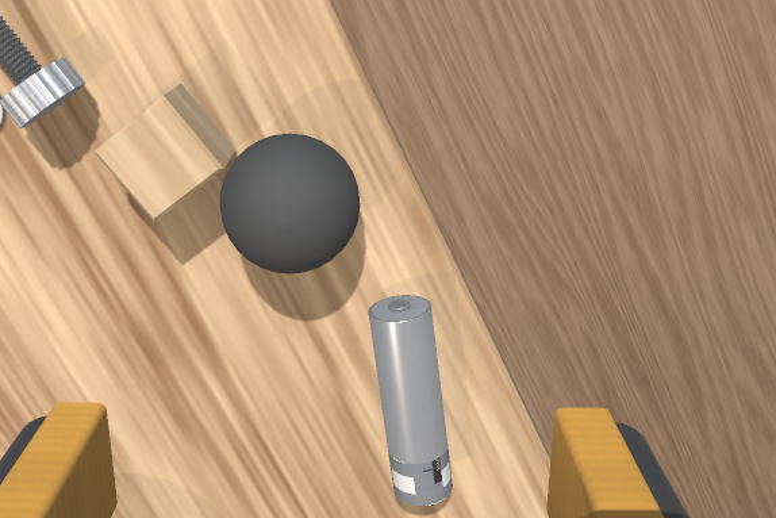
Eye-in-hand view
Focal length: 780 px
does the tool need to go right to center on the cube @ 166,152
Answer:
No.
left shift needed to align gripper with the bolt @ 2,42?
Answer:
Yes.
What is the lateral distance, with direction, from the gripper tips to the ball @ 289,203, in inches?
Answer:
0.6 in left, roughly.
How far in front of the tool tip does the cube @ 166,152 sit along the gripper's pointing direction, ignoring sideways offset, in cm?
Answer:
About 12.3 cm, forward only.
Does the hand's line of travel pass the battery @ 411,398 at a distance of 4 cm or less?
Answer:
No.
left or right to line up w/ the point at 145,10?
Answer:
Left for the point at 145,10.
